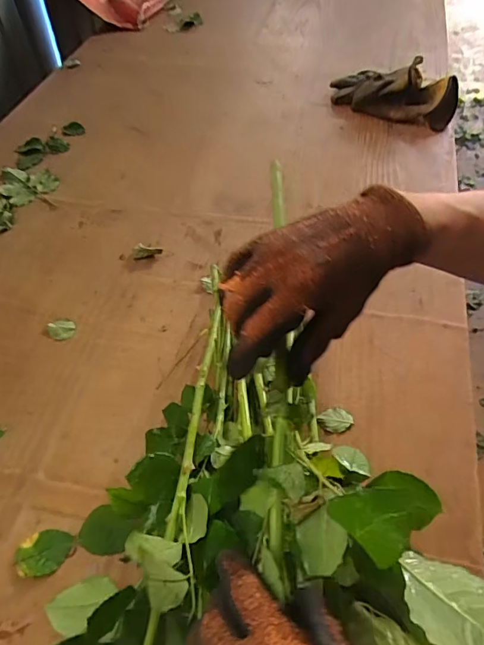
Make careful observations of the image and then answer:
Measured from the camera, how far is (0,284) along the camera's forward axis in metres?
0.664

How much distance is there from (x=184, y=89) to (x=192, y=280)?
59.3 cm

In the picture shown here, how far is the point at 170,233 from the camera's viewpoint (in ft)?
2.345

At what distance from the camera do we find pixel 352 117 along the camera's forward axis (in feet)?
2.882

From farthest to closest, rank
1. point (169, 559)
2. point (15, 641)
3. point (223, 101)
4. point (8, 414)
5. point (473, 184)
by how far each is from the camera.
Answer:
point (473, 184) → point (223, 101) → point (8, 414) → point (15, 641) → point (169, 559)

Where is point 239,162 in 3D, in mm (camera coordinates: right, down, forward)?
(-5, -286, 799)

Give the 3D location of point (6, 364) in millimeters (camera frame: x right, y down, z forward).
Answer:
(-308, 56, 585)

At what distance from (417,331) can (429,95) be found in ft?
1.732

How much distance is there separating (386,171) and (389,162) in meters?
0.030

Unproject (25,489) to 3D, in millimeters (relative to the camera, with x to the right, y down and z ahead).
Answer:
(-230, 178, 477)

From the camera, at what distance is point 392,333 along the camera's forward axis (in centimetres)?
57.2

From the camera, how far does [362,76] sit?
0.903m

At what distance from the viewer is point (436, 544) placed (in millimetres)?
421

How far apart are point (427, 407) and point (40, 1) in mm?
1409

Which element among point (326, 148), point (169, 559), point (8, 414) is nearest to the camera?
point (169, 559)

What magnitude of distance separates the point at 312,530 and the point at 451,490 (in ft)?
0.822

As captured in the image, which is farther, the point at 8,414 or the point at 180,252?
the point at 180,252

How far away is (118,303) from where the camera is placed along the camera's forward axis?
24.76 inches

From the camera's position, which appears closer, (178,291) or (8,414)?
(8,414)

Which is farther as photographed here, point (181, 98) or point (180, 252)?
point (181, 98)

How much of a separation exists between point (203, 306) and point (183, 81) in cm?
67.4

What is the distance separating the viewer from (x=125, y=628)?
0.999ft

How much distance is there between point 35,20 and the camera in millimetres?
1208
